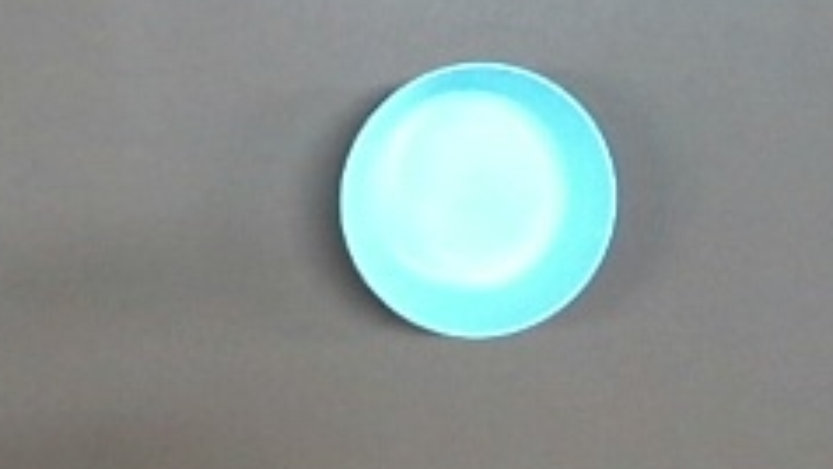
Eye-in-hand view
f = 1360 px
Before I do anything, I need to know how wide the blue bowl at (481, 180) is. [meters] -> 0.123 metres
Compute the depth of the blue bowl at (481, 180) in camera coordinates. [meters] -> 0.624 metres
